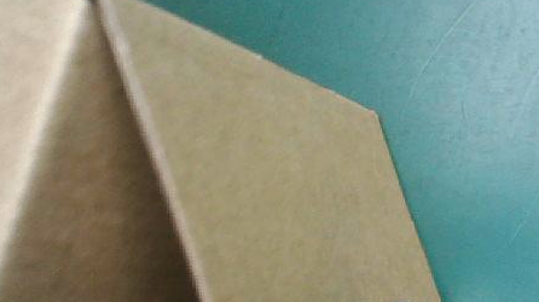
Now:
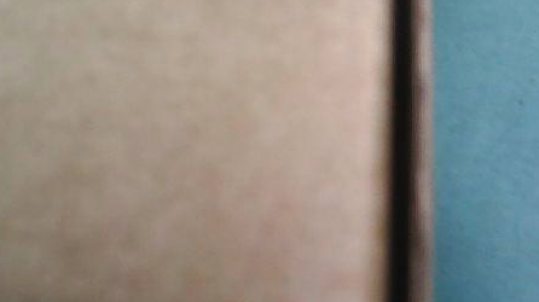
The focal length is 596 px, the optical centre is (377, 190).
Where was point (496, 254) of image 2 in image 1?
[444, 129]
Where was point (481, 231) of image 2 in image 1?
[432, 109]
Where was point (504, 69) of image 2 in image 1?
out of view
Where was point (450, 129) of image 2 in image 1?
[405, 17]
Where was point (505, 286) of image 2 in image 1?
[451, 156]
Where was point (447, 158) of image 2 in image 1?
[403, 44]
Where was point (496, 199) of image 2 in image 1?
[445, 81]
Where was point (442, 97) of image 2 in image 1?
out of view
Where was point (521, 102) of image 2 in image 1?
out of view
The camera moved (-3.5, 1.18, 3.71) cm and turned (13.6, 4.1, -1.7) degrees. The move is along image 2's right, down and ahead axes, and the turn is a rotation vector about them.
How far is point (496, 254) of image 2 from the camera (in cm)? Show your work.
Match in image 1: (444, 129)
Lens distortion: small
Without the rotation = (444, 129) rotated by (-13.6, -4.1, 1.7) degrees = (401, 273)
Shift in x = 401 - 496 = -95 px
Pixels from centre = 401 - 377 = 24 px
Depth = (focal length * move right - pixels from centre * move ahead) / shift = (596 * (-3.5) - 24 * 3.71) / (-95) = (-2086 - 89.04) / (-95) = -2175.04 / (-95) = 22.9 cm
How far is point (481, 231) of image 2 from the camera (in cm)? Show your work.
Match in image 1: (432, 109)
Lens distortion: small
Without the rotation = (432, 109) rotated by (-13.6, -4.1, 1.7) degrees = (389, 252)
Shift in x = 389 - 481 = -92 px
Pixels from centre = 389 - 377 = 12 px
Depth = (focal length * move right - pixels from centre * move ahead) / shift = (596 * (-3.5) - 12 * 3.71) / (-92) = (-2086 - 44.52) / (-92) = -2130.52 / (-92) = 23.2 cm
